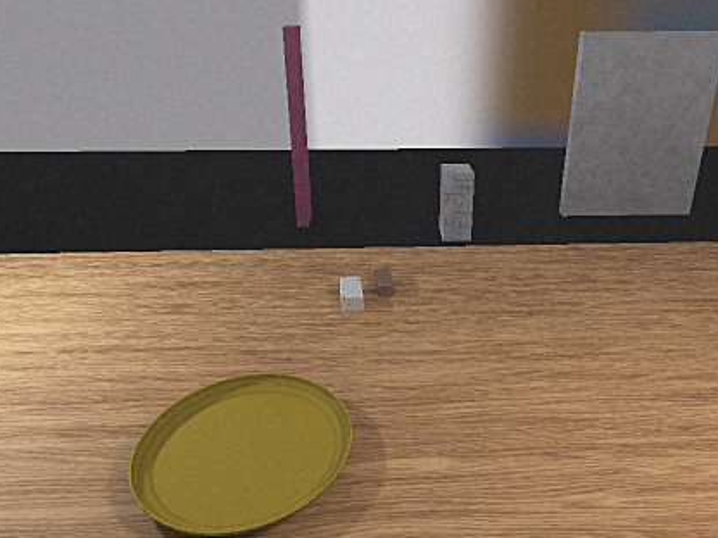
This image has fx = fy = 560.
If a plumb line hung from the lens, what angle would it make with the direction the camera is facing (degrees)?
Roughly 63°.
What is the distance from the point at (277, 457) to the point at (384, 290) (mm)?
Roughly 347 millimetres.
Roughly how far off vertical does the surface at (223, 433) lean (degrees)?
Roughly 90°.
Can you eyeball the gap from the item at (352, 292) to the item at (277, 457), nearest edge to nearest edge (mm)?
Roughly 180 millimetres.
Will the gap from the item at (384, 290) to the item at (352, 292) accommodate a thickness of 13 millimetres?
Yes.
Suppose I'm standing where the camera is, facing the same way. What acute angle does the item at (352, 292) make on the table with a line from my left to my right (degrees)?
Roughly 85°.
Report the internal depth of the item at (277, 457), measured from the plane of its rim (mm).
Roughly 14 millimetres.
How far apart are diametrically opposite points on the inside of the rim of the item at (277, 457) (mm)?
Roughly 212 millimetres.
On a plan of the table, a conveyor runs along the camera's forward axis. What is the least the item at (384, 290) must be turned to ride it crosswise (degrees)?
Roughly 86°.
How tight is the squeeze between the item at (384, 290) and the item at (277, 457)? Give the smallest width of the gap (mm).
Roughly 236 millimetres.
